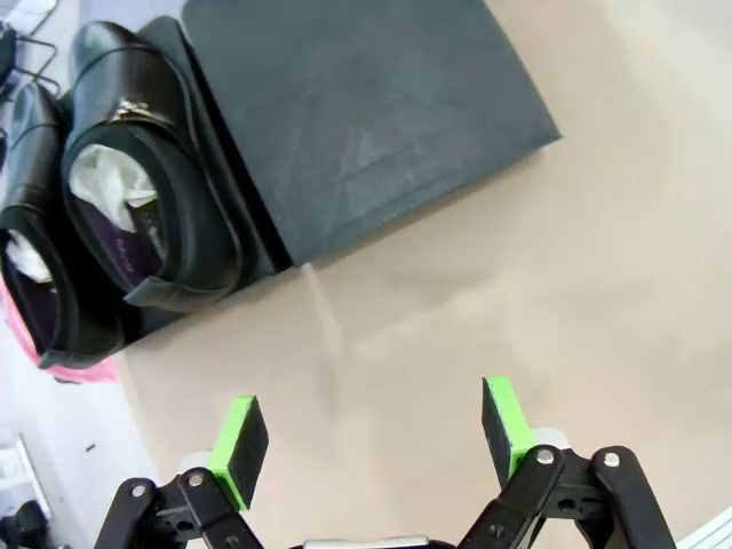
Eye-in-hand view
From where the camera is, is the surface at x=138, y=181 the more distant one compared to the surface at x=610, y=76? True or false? False.
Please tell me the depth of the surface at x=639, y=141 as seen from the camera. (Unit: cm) 30.3
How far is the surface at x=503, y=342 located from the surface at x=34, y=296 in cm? 37.7
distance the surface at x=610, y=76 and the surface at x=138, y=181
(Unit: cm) 41.0
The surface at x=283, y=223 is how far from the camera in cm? 29.0
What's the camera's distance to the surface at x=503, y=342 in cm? 31.8
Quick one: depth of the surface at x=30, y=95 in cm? 26.8
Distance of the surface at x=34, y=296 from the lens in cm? 25.1
